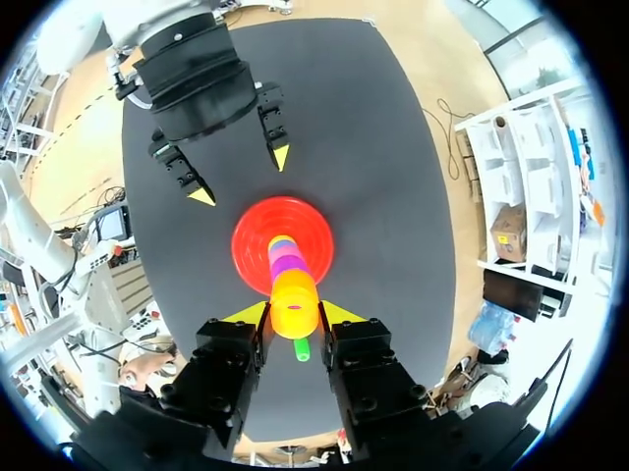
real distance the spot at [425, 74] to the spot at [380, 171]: 58 in
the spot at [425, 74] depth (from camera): 40 in
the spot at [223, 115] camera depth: 4 in
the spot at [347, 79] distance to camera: 13 in
